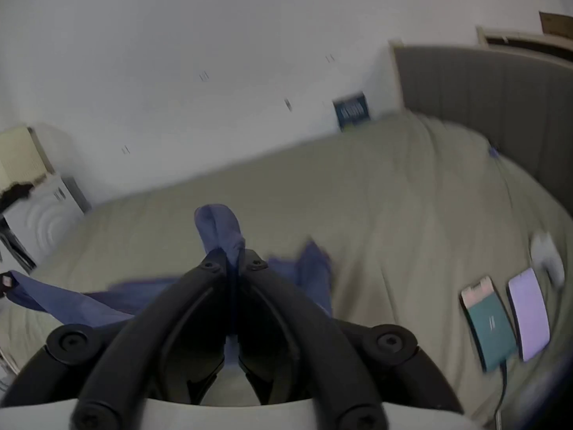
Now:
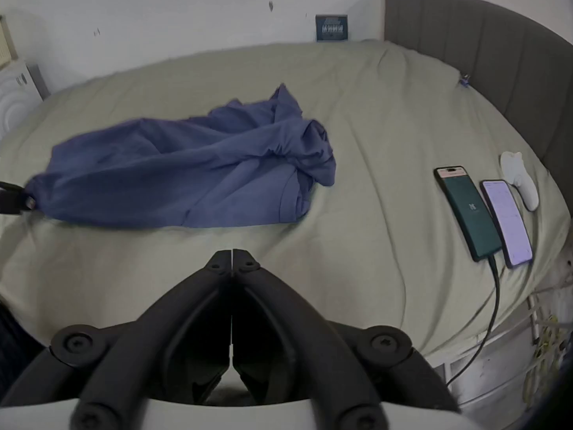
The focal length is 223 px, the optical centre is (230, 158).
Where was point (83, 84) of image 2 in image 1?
[121, 202]
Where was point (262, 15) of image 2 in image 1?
[281, 115]
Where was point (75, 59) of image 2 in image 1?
[110, 174]
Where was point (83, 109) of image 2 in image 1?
[125, 242]
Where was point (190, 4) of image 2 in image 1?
[209, 117]
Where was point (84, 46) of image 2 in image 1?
[117, 162]
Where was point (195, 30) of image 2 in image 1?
[219, 141]
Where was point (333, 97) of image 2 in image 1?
[363, 232]
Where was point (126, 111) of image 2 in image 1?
[167, 256]
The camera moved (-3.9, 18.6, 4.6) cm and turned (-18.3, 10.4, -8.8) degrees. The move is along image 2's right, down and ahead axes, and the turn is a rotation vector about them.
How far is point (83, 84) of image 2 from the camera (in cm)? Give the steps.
Match in image 1: (121, 202)
Lens distortion: too large to triangulate
Estimated depth ≈ 104.7 cm
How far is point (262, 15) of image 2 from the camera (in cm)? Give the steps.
Match in image 1: (281, 115)
Lens distortion: too large to triangulate
Estimated depth ≈ 95.9 cm
